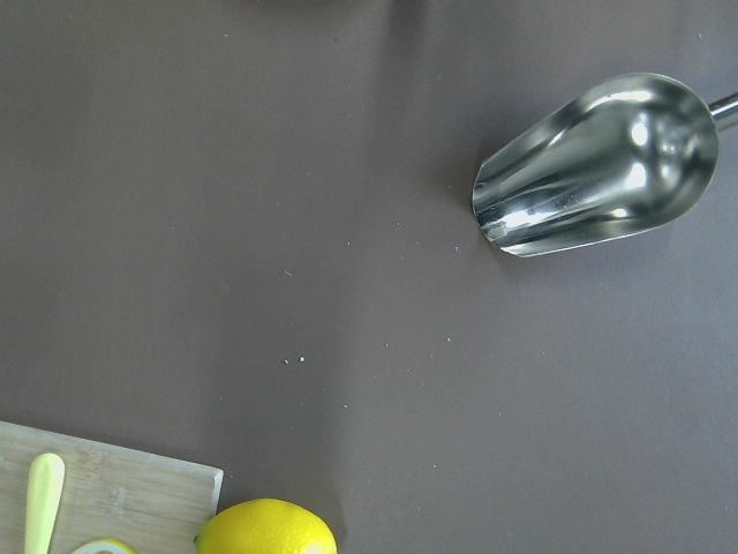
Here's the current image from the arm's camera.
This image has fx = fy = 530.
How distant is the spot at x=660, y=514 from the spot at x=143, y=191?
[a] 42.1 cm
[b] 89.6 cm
[a]
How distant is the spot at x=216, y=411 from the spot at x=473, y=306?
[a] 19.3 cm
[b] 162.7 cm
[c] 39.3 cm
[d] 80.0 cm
[a]
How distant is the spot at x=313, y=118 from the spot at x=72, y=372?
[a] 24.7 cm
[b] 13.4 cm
[a]
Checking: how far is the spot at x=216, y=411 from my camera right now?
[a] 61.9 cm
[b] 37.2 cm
[b]
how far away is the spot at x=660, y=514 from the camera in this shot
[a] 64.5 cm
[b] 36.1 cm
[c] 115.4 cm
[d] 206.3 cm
[b]
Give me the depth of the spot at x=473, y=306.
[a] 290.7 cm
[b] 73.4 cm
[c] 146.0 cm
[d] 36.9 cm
[d]
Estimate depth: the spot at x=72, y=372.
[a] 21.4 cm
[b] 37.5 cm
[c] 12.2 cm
[b]
